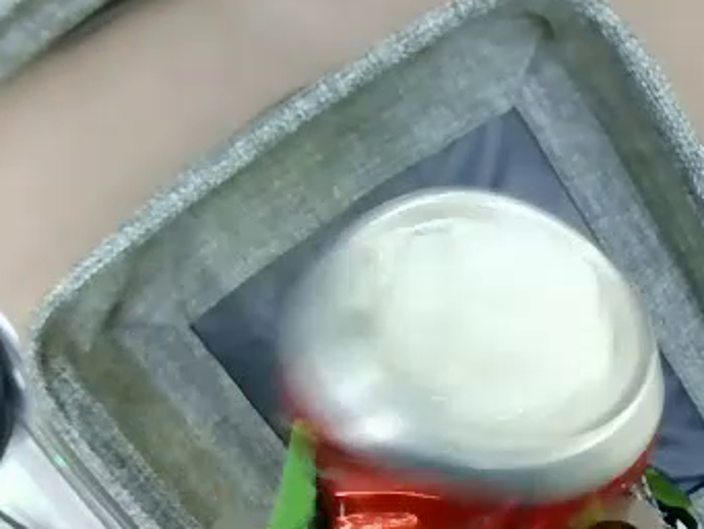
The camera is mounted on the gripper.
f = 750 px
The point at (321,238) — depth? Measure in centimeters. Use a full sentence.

The point at (321,238) appears at a camera distance of 30 cm.

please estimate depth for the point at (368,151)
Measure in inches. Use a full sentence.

From the viewpoint of this photo, the point at (368,151) is 11 in away.

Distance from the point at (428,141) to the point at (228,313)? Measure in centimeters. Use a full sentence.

Between the point at (228,313) and the point at (428,141), the distance is 11 cm.

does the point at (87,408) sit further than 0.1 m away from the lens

yes

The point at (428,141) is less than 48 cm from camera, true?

yes

